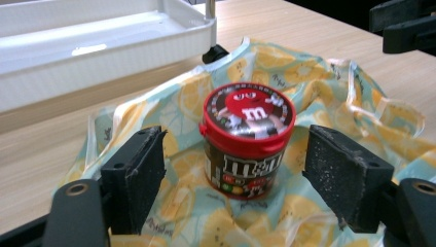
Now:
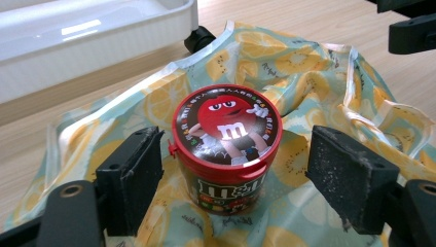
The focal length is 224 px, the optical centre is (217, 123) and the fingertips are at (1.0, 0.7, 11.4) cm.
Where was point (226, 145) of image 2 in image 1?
[250, 123]
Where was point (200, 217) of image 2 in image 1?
[222, 196]
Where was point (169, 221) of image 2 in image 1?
[194, 199]
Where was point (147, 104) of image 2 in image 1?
[181, 95]
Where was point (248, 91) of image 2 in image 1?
[265, 87]
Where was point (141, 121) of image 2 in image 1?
[174, 110]
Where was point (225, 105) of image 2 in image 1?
[247, 96]
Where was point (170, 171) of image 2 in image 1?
[191, 162]
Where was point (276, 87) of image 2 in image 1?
[285, 93]
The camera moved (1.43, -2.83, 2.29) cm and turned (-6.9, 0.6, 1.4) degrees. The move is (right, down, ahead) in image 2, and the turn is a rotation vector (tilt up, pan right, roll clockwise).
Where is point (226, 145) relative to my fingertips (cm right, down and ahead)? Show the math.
Same point in image 1: (250, 123)
Lens distortion: small
Corrected for the turn = (250, 123) rotated by (6.9, -0.6, -1.4) degrees = (248, 95)
Disparity in y = 95 - 145 = -50 px
Pixels from centre = 95 - 123 = -28 px
Depth = (focal length * move down - pixels from centre * move ahead) / disparity = (224 * (-2.83) - (-28) * 2.29) / (-50) = (-633.92 - (-64.12)) / (-50) = -569.8 / (-50) = 11.4 cm
Right of the camera = (x - centre x) * depth / focal length = (226 - 217) * 11.4 / 224 = 0.5 cm
Down from the camera = (y - centre y) * depth / focal length = (145 - 123) * 11.4 / 224 = 1.1 cm
From the fingertips = (right, down, depth) - fingertips = (0.5, 1.1, 11.4) - (1.0, 0.7, 11.4) = (-0.5, 0.4, 0.0) cm
If I closed now, would that point be between the fingertips? yes
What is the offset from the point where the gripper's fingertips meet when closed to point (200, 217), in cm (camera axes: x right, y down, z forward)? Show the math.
Same point in image 1: (222, 196)
Lens distortion: small
Corrected for the turn = (222, 196) rotated by (6.9, -0.6, -1.4) degrees = (221, 167)
Disparity in y = 167 - 217 = -50 px
Pixels from centre = 167 - 123 = 44 px
Depth = (focal length * move down - pixels from centre * move ahead) / disparity = (224 * (-2.83) - 44 * 2.29) / (-50) = (-633.92 - 100.76) / (-50) = -734.68 / (-50) = 14.7 cm
Right of the camera = (x - centre x) * depth / focal length = (200 - 217) * 14.7 / 224 = -1.1 cm
Down from the camera = (y - centre y) * depth / focal length = (217 - 123) * 14.7 / 224 = 6.2 cm
From the fingertips = (right, down, depth) - fingertips = (-1.1, 6.2, 14.7) - (1.0, 0.7, 11.4) = (-2.1, 5.5, 3.3) cm
If I closed now, would that point be between the fingertips? no
